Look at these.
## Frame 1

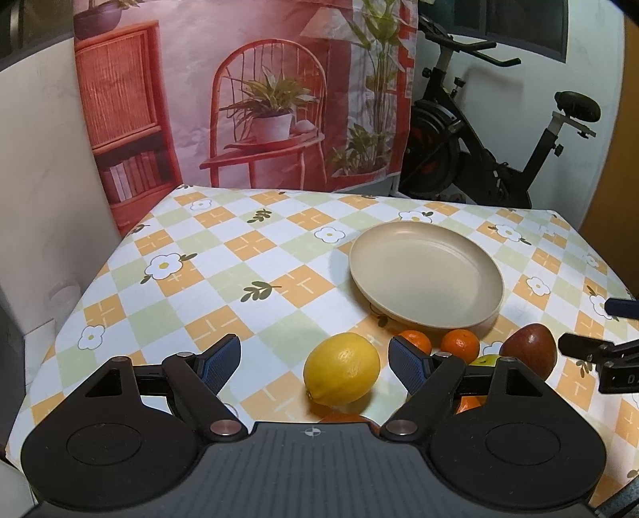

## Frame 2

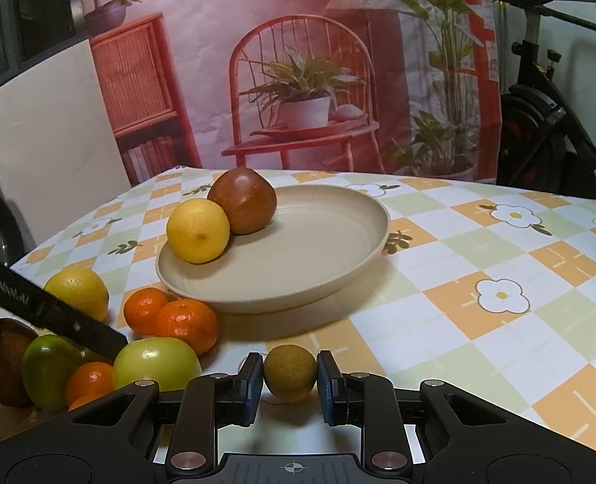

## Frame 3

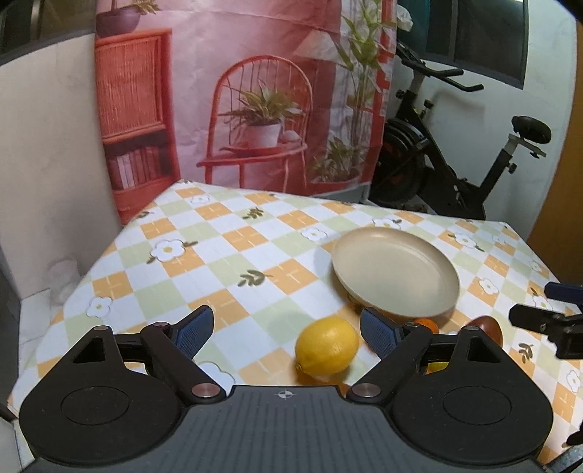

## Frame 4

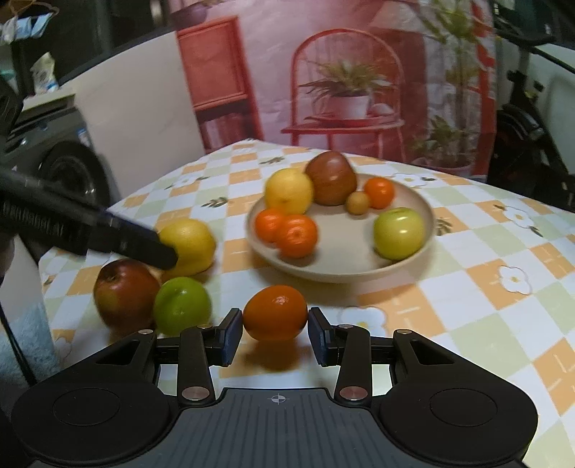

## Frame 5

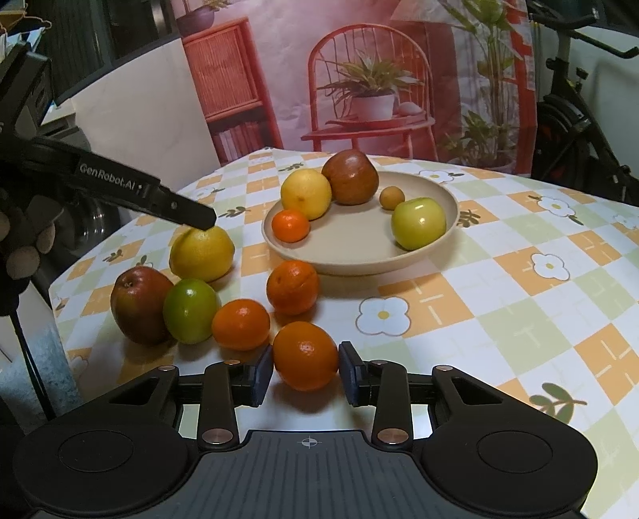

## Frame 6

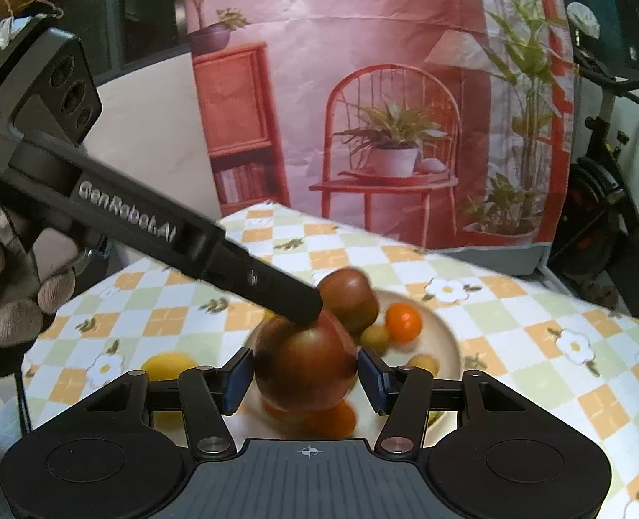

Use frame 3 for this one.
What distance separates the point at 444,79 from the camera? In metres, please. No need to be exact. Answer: 1.09
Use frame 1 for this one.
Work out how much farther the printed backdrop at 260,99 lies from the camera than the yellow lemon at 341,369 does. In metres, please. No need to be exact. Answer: 0.55
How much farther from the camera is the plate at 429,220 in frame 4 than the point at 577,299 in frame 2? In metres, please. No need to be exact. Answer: 0.05
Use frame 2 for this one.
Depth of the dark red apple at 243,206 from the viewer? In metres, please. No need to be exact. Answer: 0.30
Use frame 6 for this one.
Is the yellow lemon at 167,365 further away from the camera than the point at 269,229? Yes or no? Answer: no
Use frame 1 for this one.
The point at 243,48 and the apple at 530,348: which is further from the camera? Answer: point at 243,48
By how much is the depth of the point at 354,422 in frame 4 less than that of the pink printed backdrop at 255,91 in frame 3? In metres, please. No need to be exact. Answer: 0.73
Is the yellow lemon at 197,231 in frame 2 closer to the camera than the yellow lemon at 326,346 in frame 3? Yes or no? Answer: no
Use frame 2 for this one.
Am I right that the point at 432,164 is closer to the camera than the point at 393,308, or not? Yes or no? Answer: no
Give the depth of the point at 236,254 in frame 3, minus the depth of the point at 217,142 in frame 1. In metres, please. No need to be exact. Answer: -0.36
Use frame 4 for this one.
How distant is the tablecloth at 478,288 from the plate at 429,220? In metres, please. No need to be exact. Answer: 0.08
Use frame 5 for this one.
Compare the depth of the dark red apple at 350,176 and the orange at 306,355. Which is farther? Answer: dark red apple
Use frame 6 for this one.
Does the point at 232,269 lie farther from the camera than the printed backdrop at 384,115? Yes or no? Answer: no
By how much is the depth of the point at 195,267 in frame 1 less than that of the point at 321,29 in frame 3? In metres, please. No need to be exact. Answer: 0.39
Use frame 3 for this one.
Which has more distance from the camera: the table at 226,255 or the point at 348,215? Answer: point at 348,215
